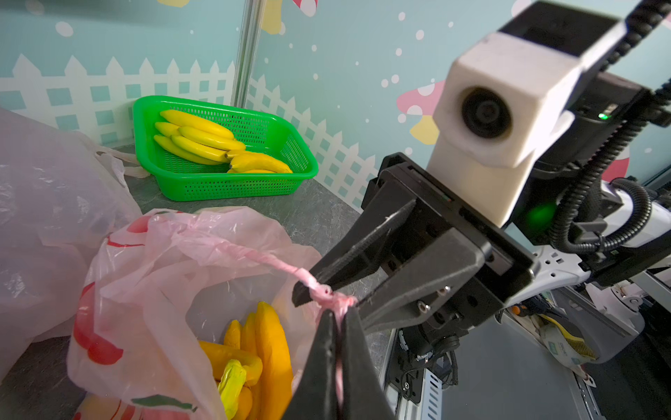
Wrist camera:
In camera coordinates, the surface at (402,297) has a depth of 105mm.
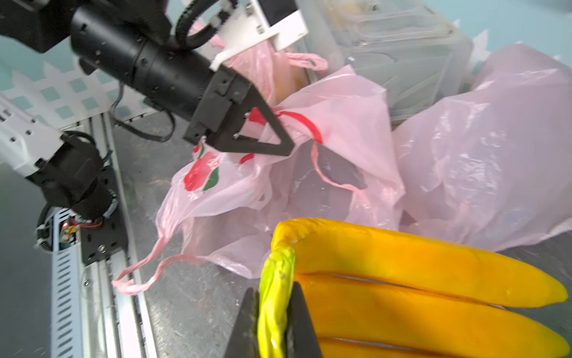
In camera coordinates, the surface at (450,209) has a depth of 351mm.
